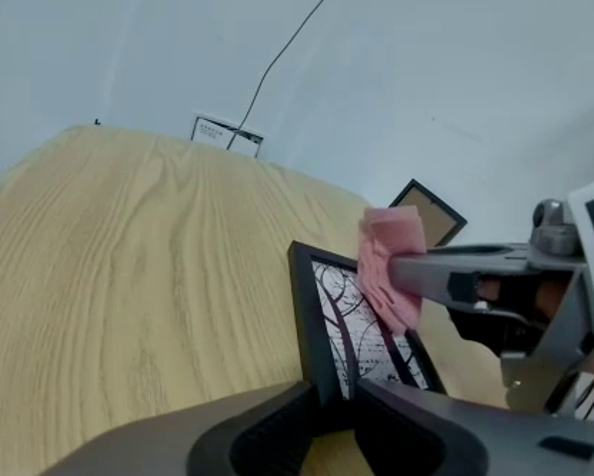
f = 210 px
> Which is the far one, the cloth seen at (x=384, y=256) or pixel (x=260, y=405)?
The cloth seen at (x=384, y=256).
> Is pixel (x=406, y=170) more remote from the camera than pixel (x=429, y=292)?
Yes.
> Which is closer to the camera if you compare pixel (x=477, y=409) and pixel (x=420, y=232)?
Pixel (x=477, y=409).
> Which of pixel (x=180, y=116) and pixel (x=379, y=326) is the camera farther from?
Pixel (x=180, y=116).
> How far do you reckon the cloth seen at (x=384, y=256) is from pixel (x=260, y=405) (cm)?
13.8 cm.
